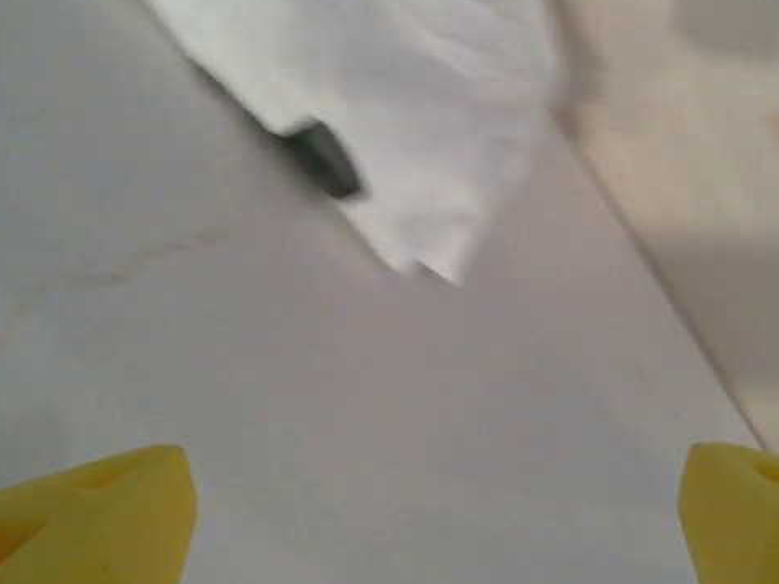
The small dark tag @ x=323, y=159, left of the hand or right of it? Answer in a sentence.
Relative to the end effector, the small dark tag @ x=323, y=159 falls on the left.

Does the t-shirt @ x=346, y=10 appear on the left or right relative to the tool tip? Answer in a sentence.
With the gripper as reference, the t-shirt @ x=346, y=10 sits to the left.

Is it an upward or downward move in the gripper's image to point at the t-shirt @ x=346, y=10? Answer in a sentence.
Judging by the wrist camera, the tool tip reaches alignment with the t-shirt @ x=346, y=10 by moving up.

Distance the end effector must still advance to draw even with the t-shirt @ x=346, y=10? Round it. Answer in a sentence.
The axial distance from the jaws to the t-shirt @ x=346, y=10 is 19 cm.

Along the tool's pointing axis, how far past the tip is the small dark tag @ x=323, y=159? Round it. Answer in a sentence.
The axial distance from the jaws to the small dark tag @ x=323, y=159 is 17 cm.

